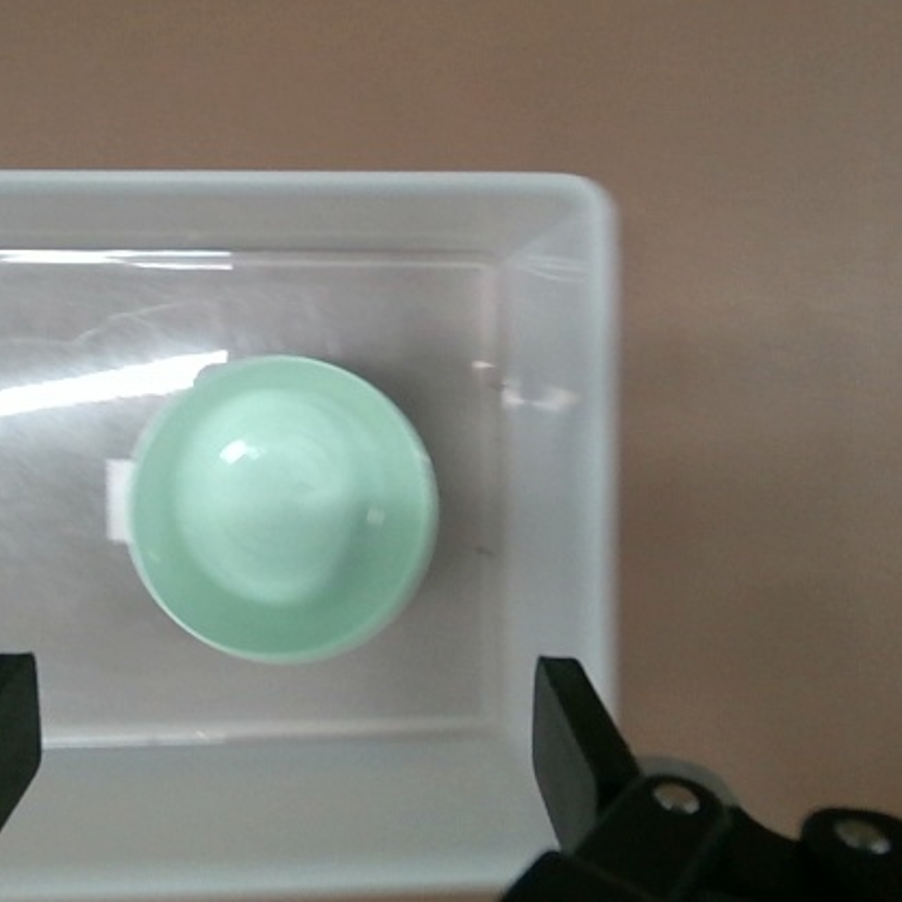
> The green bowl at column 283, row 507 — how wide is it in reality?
Approximately 13.0 centimetres.
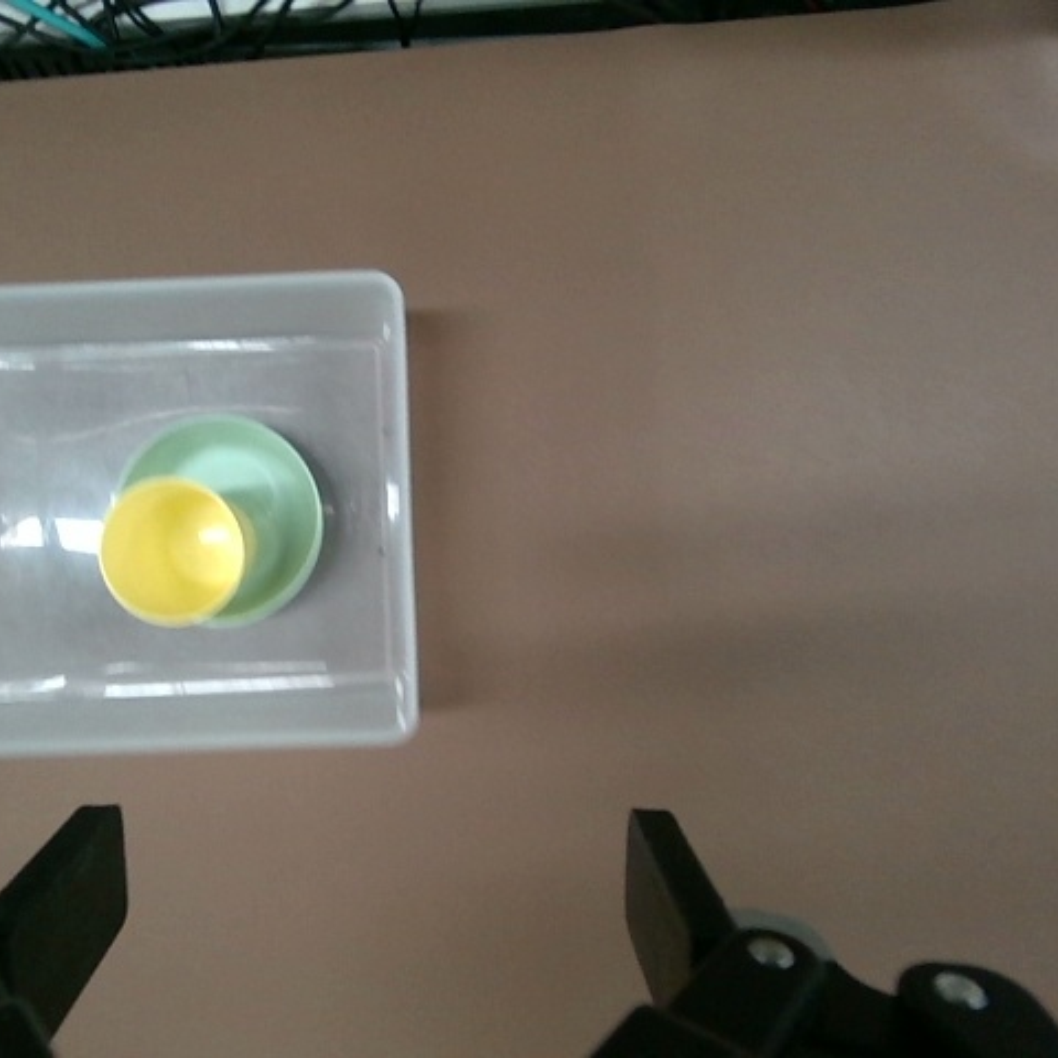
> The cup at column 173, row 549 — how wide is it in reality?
Approximately 7.5 centimetres.
